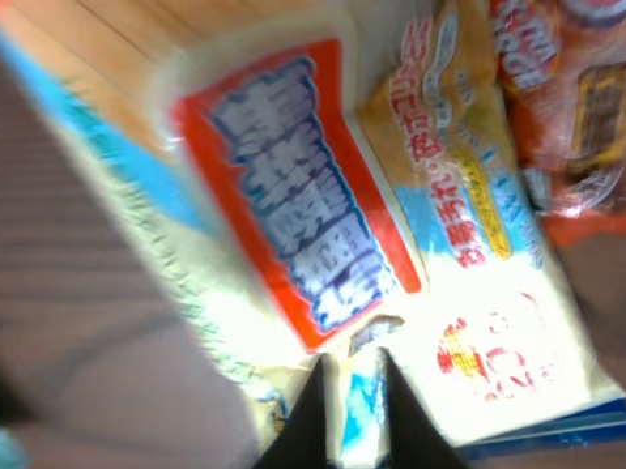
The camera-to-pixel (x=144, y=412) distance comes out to 180 mm.
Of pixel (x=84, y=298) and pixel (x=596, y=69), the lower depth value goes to pixel (x=596, y=69).
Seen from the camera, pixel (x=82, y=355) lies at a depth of 172 mm.
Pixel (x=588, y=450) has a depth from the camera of 184 mm.
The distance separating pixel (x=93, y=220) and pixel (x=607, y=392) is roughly 219 mm.
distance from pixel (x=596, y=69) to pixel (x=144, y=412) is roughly 210 mm
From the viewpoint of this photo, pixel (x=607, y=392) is 174 mm away.
